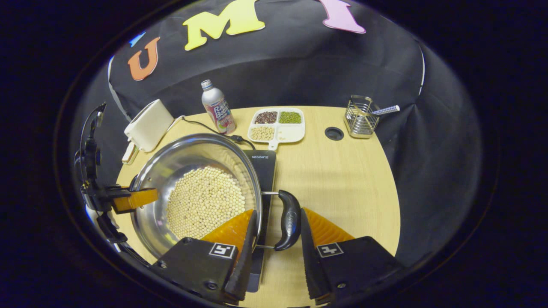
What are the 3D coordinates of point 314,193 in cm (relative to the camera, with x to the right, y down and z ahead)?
(7.8, 8.2, 25.4)

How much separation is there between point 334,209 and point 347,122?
0.259m

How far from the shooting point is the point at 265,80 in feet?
1.479

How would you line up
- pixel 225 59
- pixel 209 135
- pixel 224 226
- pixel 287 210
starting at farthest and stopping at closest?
pixel 225 59, pixel 209 135, pixel 287 210, pixel 224 226

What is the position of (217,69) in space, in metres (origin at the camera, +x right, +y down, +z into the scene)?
(-0.224, -0.391, 0.402)

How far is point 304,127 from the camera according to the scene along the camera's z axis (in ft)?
1.153

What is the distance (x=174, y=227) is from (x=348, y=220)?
1.075 ft

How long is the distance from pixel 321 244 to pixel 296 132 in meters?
0.312

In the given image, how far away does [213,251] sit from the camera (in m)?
0.058

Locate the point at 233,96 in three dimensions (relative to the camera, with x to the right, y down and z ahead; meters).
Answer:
(-0.176, -0.297, 0.520)

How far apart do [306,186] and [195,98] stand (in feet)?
2.074

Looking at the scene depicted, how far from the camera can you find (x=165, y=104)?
52.7 cm

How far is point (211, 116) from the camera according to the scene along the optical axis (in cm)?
33.8

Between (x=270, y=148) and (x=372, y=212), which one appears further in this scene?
(x=270, y=148)

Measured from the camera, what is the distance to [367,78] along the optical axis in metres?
0.351

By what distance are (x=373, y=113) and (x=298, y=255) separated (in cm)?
36.6

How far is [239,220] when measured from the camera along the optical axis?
0.375 feet

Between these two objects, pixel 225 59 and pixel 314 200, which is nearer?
pixel 314 200

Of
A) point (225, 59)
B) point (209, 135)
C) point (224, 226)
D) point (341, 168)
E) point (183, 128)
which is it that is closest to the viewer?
point (224, 226)

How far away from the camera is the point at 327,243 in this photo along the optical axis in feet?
0.239

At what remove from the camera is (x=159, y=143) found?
0.441 metres

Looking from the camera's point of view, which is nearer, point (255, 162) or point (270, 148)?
point (255, 162)

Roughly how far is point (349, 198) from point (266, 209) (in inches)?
6.45
